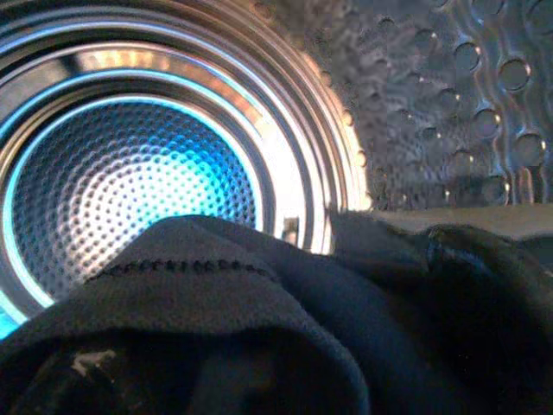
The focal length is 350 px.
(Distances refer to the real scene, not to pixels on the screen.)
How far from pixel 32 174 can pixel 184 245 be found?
457 millimetres

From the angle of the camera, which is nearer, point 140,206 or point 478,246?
point 478,246

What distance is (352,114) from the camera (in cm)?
45.7

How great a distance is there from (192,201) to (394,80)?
11.82 inches

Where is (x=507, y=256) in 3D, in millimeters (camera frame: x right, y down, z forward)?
(42, 9, 65)

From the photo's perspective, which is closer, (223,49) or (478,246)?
(478,246)

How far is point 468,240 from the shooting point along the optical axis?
0.071 m

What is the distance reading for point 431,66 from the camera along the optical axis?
33.3cm

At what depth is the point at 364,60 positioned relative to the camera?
401 mm

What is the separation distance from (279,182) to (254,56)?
173 mm

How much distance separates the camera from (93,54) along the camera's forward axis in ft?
1.363

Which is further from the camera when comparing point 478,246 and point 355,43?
point 355,43

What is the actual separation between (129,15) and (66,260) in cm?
31.0

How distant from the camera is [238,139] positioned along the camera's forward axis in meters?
0.494

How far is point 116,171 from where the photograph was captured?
1.506 feet

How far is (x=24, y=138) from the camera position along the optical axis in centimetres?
41.1

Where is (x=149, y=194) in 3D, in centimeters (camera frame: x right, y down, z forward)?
(-17.5, -1.6, 47.4)

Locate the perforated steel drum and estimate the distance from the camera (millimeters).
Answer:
[130, 174], 464 millimeters
